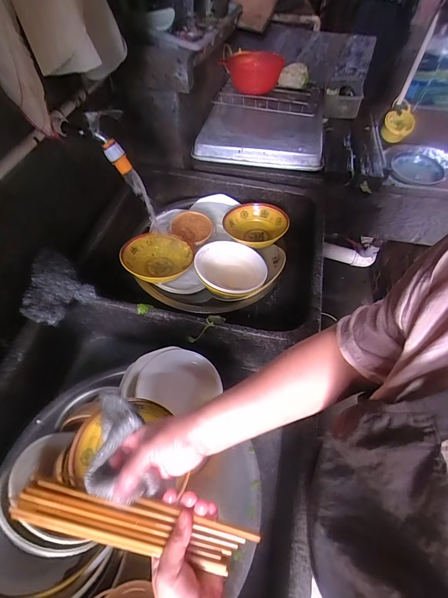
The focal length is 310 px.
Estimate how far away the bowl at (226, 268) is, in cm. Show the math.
Endpoints: (194, 268), (267, 268)
Physical size ≈ 17.8 cm
Apparent size = 267 - 194 = 73 px
Distance from the camera = focal length * physical size / apparent size = 310 * 17.8 / 73 = 75.6 cm
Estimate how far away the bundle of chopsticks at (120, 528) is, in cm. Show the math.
Endpoints: (20, 493), (235, 550)
Physical size ≈ 23.6 cm
Apparent size = sqrt((235 - 20)^2 + (550 - 493)^2) = 222 px
Distance from the camera = focal length * physical size / apparent size = 310 * 23.6 / 222 = 33.0 cm
